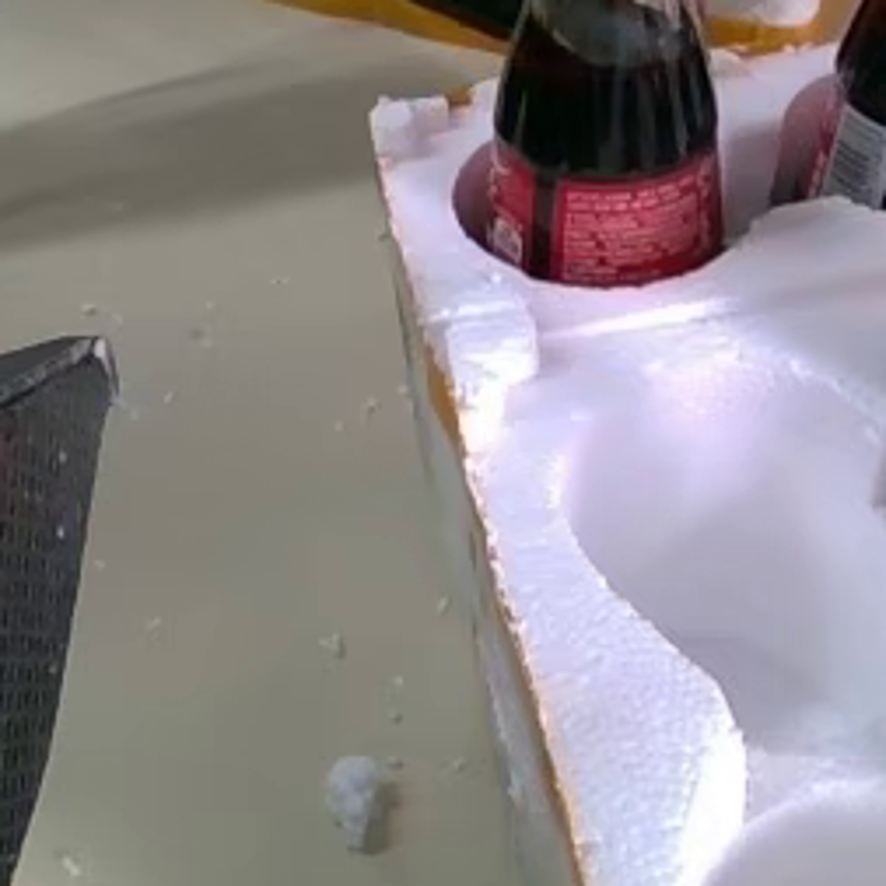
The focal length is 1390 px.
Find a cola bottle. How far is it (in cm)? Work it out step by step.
Pixel: (600, 166)
Edges: (516, 33), (702, 33)
Span in pixels = 702 - 516 = 186 px
Physical span ≈ 3.8 cm
Depth = focal length × physical span / span in pixels = 1390 × 3.8 / 186 = 28.4 cm
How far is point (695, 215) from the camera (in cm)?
30.1
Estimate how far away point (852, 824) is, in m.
0.229
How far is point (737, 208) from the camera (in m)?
0.333
